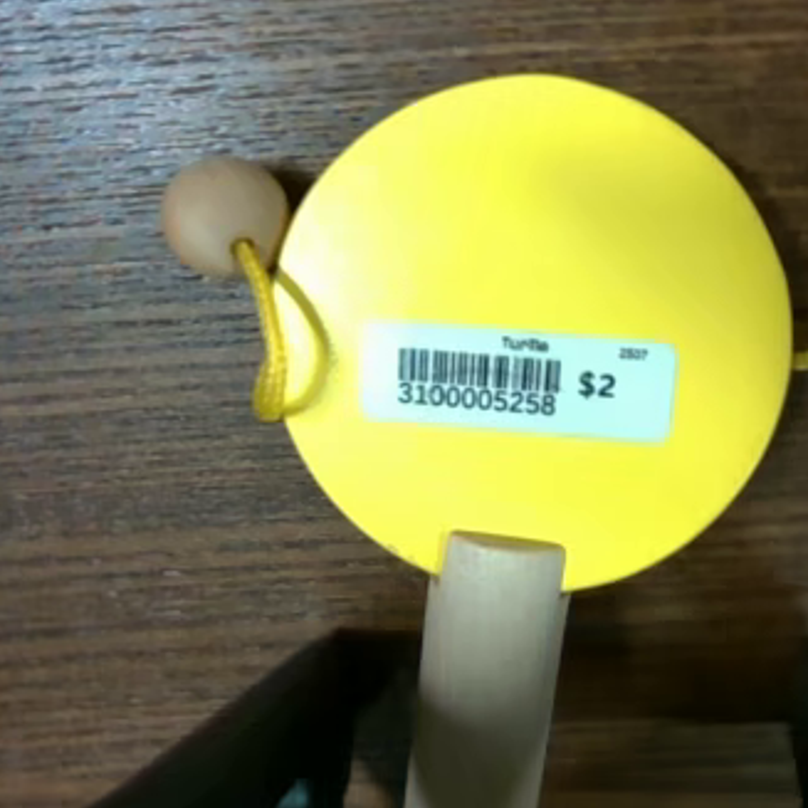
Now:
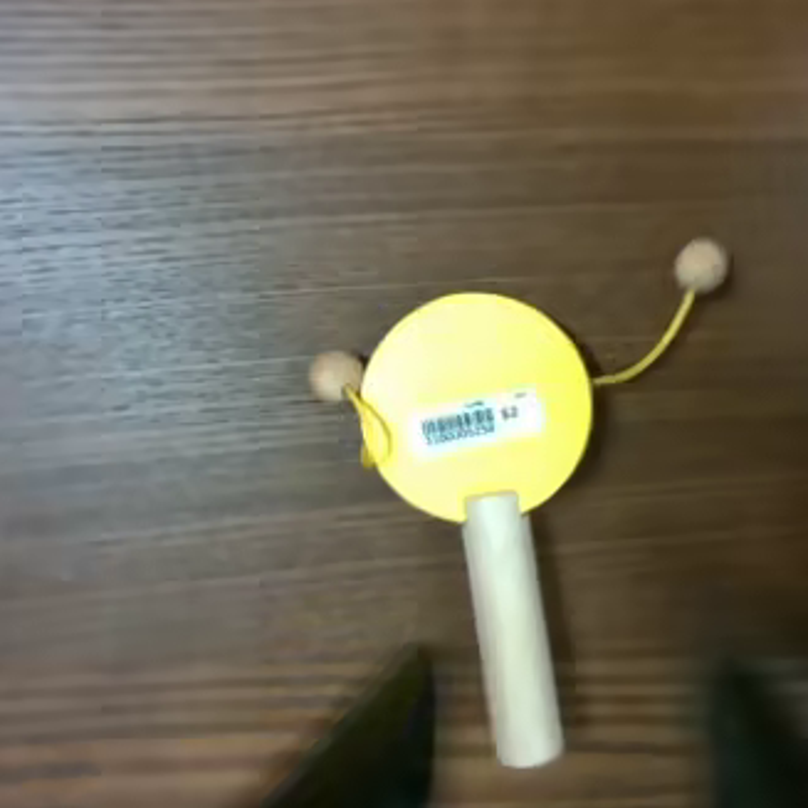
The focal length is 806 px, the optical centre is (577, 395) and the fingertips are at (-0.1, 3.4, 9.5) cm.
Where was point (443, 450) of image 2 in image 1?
[434, 421]
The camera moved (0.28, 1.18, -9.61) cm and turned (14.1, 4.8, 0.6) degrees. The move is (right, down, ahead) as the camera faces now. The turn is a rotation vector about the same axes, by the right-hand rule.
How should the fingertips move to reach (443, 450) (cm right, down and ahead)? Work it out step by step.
Same point in image 1: (434, 421)
Lens distortion: small
Without the rotation = (434, 421) rotated by (-14.1, -4.8, -0.6) degrees = (357, 630)
Parallax in y = 630 - 450 = 180 px
Pixels from centre = 630 - 395 = 235 px
Depth = (focal length * move down - pixels from centre * move ahead) / parallax = (806 * 1.18 - 235 * (-9.61)) / 180 = (951.08 - (-2258.35)) / 180 = 3209.43 / 180 = 17.8 cm
Right of the camera = (x - centre x) * depth / focal length = (443 - 577) * 17.8 / 806 = -3.0 cm
Down from the camera = (y - centre y) * depth / focal length = (450 - 395) * 17.8 / 806 = 1.2 cm
From the fingertips = (right, down, depth) - fingertips = (-3.0, 1.2, 17.8) - (-0.1, 3.4, 9.5) = (-2.9, -2.2, 8.3) cm
If I closed now, would that point be between the fingertips? no
